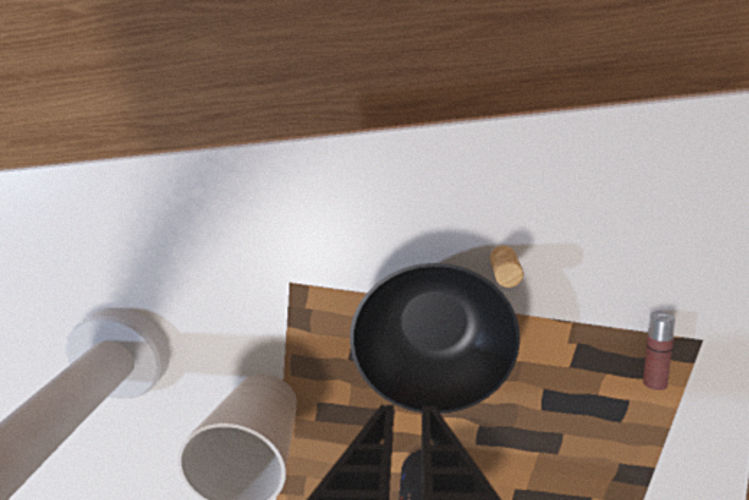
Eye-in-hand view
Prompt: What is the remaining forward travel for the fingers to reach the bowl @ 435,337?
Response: About 29.8 cm.

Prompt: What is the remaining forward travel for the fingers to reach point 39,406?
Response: About 19.2 cm.

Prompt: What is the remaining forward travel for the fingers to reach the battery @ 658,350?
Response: About 27.7 cm.

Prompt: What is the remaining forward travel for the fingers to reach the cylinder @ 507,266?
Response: About 26.0 cm.

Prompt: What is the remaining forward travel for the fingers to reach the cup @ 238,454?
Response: About 26.4 cm.

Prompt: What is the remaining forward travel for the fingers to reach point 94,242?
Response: About 31.3 cm.

